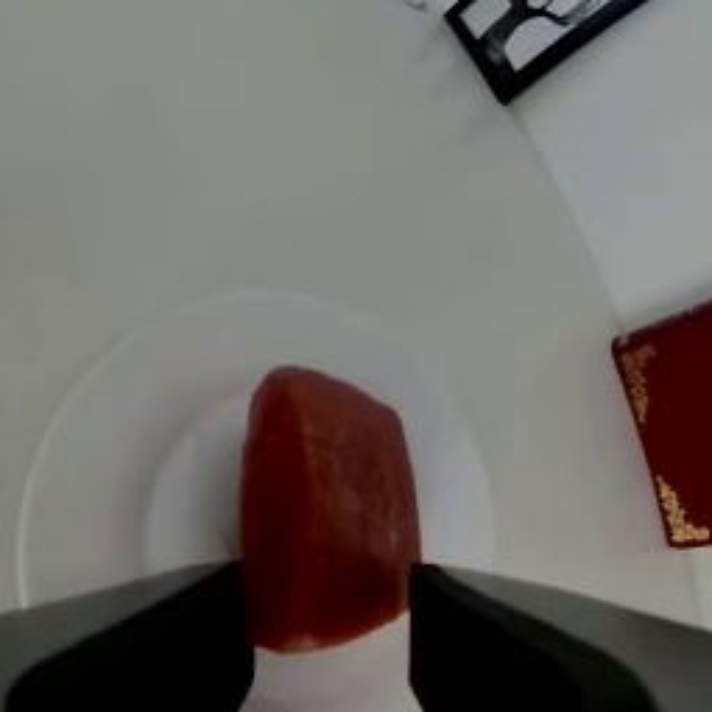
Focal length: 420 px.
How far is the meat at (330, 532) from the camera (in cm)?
10.2
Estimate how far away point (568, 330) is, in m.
0.267
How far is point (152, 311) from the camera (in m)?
0.120
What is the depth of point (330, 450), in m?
0.099
